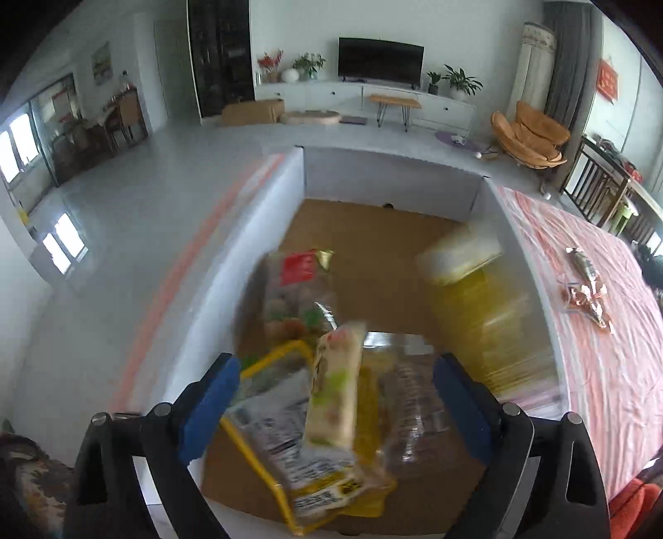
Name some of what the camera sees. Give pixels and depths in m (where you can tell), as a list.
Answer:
- white box (414, 178): 0.353 m
- red label (299, 267): 0.257 m
- red-striped cloth (613, 353)
- yellow-edged packet (290, 448): 0.153 m

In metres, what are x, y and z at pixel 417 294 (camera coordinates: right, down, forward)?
(0.099, 0.014, 0.293)

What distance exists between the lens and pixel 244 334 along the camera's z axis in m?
0.25

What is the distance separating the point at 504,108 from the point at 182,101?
3944 mm

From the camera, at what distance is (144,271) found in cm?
108.3

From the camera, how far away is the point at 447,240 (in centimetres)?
35.5

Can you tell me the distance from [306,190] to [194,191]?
1.53 metres

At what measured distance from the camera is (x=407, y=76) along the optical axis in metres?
1.93

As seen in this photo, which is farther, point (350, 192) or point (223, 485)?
point (350, 192)

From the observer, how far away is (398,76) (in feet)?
6.38

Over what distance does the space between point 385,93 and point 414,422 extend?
278.2 cm

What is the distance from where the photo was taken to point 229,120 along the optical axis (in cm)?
211.8

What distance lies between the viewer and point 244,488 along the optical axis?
0.16m

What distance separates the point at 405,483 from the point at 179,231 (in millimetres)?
1527

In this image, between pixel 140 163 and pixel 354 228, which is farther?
pixel 140 163

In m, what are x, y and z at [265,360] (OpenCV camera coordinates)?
(-0.051, 0.057, 0.177)

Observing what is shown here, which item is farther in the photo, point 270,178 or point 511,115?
point 511,115

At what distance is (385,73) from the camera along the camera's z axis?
195.1 cm
